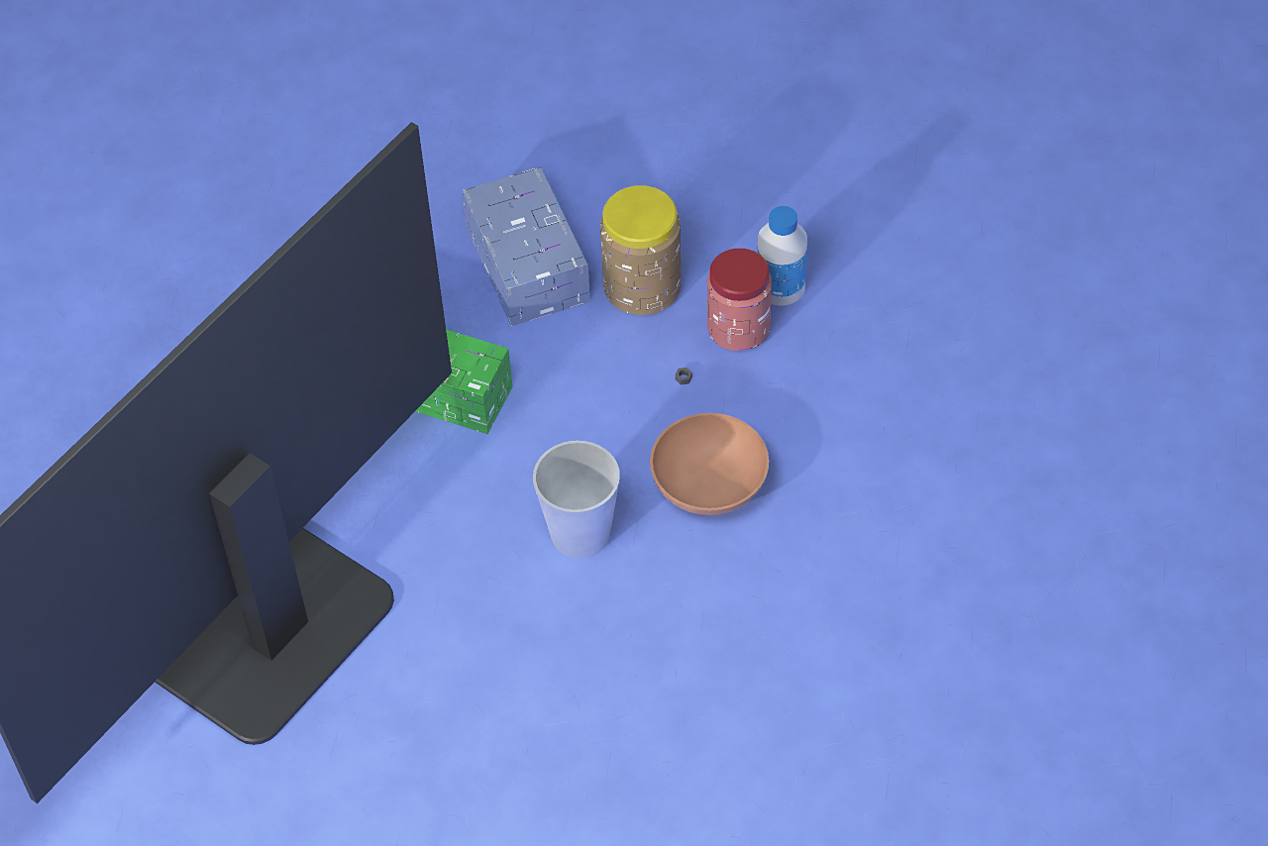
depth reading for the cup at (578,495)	2.61 metres
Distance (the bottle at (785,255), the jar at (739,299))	0.08 metres
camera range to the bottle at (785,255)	2.71 metres
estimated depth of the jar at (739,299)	2.67 metres
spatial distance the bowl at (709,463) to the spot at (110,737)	0.66 metres
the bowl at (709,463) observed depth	2.65 metres
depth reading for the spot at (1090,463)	2.64 metres
